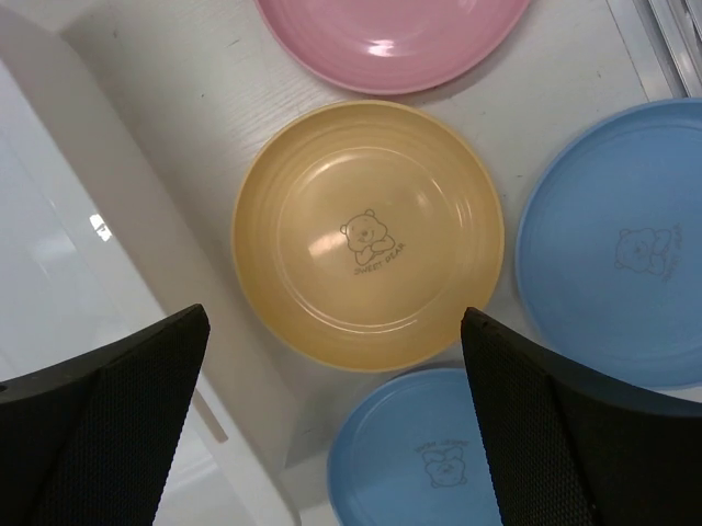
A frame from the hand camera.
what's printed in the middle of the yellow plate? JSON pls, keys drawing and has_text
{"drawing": "cartoon bear outline", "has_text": true}

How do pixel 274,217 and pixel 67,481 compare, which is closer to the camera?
Pixel 67,481, I think.

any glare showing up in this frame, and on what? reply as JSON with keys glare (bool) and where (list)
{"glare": true, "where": ["yellow plate", "pink plate", "white bin on the left"]}

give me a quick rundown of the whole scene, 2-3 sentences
Looking down at a white surface with a yellow plate in the middle, a pink one cut off at the top, and two blue ones at the right and bottom. A white bin-like container runs along the left side, and some metallic or clear item is just in view at the top right. Two dark gripper fingers come in from the lower corners.

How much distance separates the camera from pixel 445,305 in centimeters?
Close to 33.3 centimetres.

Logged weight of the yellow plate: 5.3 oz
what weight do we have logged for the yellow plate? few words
5.3 oz

